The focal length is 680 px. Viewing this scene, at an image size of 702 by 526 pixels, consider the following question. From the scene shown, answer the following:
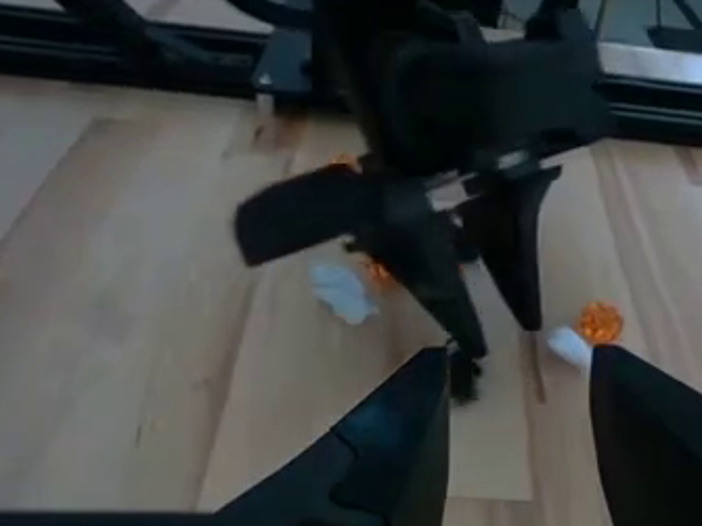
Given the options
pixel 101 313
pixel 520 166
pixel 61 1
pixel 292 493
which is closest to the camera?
pixel 292 493

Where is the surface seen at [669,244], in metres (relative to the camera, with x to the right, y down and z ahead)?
(0.200, -0.012, 0.403)

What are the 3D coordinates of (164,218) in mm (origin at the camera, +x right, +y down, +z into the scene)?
(-103, -25, 403)

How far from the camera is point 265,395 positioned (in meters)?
0.313

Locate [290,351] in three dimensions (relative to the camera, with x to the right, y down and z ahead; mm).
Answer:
(-28, 42, 332)

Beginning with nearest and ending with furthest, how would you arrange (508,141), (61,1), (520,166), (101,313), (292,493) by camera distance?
(292,493)
(508,141)
(520,166)
(101,313)
(61,1)

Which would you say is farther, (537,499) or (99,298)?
(99,298)

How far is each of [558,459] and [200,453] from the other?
0.497 feet

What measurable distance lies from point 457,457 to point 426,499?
221mm

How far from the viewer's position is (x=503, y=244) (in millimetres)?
328

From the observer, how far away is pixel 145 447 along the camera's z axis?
0.959 ft

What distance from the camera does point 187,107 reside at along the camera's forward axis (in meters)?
0.494

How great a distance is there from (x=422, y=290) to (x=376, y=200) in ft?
0.169

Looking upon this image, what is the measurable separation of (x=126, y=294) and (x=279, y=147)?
0.153m

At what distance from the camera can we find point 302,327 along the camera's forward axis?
0.344 meters

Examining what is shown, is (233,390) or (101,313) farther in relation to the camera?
(101,313)

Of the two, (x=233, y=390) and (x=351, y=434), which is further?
(x=233, y=390)

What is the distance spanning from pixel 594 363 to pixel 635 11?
10.619 feet

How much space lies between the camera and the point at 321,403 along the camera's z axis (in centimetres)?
31.0

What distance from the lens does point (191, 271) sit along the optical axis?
371 millimetres

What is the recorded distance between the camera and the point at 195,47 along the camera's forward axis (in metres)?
0.513

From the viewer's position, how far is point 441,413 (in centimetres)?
8.7

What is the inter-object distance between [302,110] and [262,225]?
0.803 ft
